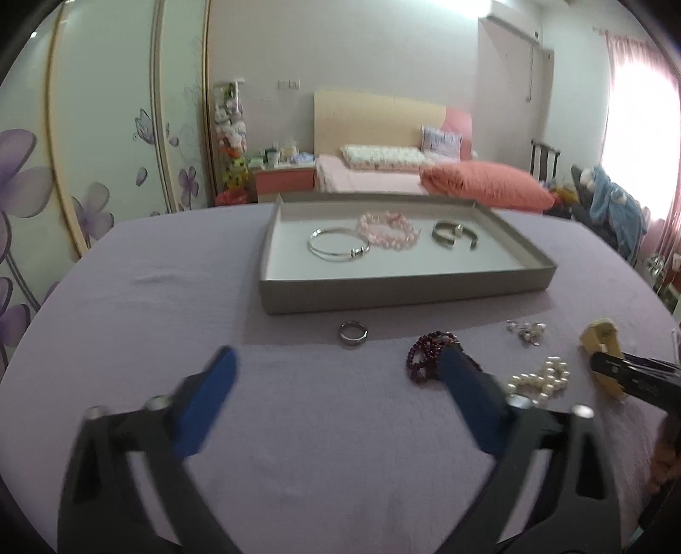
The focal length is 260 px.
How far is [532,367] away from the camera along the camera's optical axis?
0.168 metres

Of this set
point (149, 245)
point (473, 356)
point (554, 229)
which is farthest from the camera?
point (554, 229)

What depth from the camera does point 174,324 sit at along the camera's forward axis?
0.643ft

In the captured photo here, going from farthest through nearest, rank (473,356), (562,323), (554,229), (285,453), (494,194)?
(494,194) > (554,229) > (562,323) > (473,356) > (285,453)

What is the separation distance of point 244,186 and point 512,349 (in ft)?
6.802

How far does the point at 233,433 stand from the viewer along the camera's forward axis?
130 mm

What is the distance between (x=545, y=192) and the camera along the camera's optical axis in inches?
43.48

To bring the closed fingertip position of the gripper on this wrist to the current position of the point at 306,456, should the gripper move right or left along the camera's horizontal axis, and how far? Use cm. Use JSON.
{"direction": "left", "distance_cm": 1.9}

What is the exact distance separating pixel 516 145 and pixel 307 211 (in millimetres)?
3042

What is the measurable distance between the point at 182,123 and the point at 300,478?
6.153 feet

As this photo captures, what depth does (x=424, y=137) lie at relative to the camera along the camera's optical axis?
1.930m

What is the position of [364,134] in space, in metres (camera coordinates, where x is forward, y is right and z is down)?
(1.924, 0.202, -1.189)

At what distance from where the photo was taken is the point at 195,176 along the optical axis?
1560 millimetres

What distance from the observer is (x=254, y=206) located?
0.408m

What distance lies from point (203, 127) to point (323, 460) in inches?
87.96

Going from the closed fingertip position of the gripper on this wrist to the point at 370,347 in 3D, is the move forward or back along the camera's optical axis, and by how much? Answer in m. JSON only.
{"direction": "forward", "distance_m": 0.061}

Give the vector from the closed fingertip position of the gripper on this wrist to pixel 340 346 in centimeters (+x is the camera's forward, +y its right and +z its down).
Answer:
(6.1, 0.1, 1.6)

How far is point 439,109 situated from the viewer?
1.855 meters

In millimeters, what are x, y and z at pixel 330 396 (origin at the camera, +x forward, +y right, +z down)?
(157, -6, 77)

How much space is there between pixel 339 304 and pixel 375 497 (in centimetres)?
14.9

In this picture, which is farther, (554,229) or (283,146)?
(283,146)

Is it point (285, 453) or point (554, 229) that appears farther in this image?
point (554, 229)

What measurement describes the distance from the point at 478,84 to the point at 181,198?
2.741 m

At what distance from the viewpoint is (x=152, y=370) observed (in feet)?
0.511

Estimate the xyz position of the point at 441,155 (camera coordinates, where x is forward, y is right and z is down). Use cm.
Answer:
(194.8, 86.9, -104.7)

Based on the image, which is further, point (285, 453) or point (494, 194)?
point (494, 194)

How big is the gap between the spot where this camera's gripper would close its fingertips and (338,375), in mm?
51
